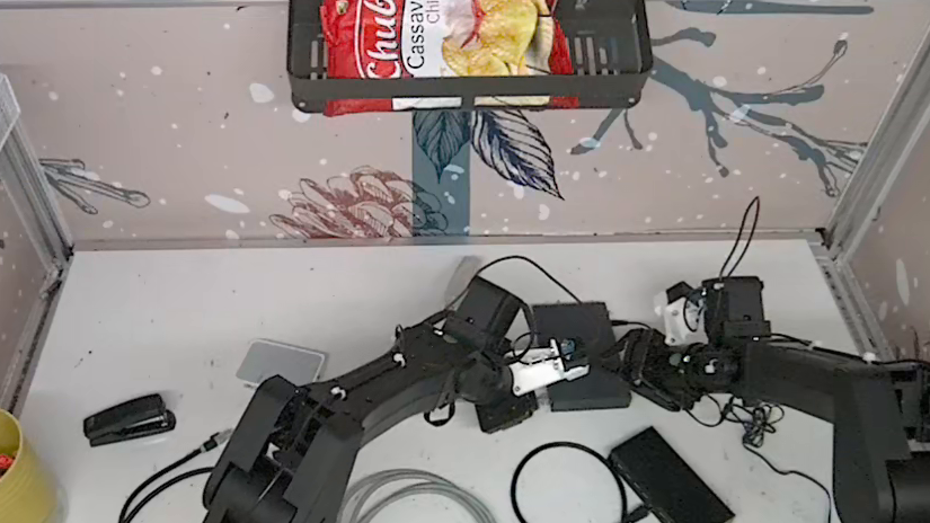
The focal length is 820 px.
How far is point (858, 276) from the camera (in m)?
1.25
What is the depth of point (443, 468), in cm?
99.0
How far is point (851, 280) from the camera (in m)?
1.25
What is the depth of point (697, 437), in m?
1.00
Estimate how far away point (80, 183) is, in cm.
119.2
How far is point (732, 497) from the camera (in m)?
0.96
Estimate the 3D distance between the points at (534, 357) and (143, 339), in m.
0.56
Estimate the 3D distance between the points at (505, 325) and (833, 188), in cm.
65.3
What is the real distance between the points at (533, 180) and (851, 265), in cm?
51.8
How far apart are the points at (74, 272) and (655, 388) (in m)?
0.84
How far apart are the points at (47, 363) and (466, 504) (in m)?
0.59
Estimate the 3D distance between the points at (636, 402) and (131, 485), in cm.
63.2
